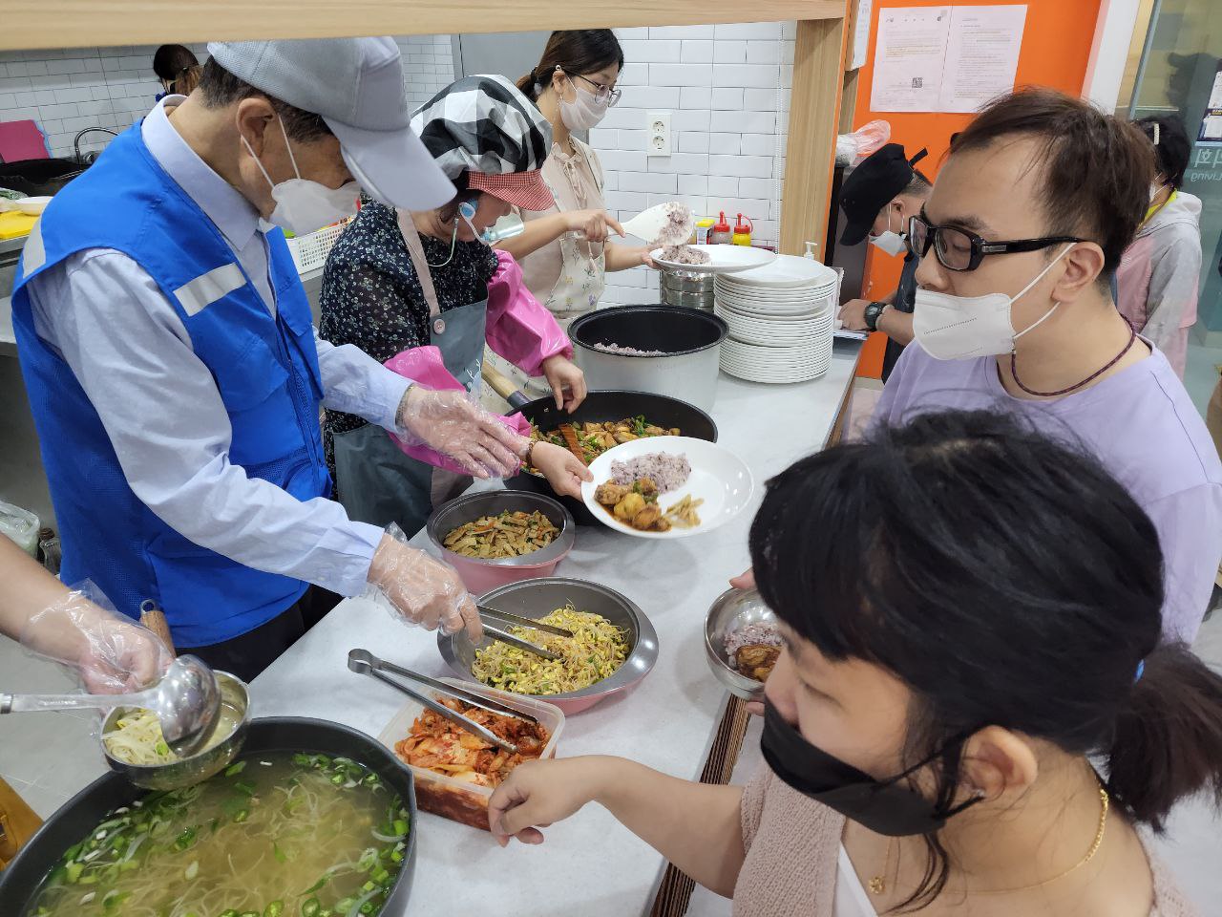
Let me know the length of the white plate with rice @ (667, 475). In feet, please. Answer in a sentence. -> The physical length of the white plate with rice @ (667, 475) comes to roughly 0.8 feet.
The metal tongs @ (456, 718) and the white plate with rice @ (667, 475): which one is nearer to the camera? Answer in a sentence. -> Between the metal tongs @ (456, 718) and the white plate with rice @ (667, 475), the one closer to the camera is the metal tongs.
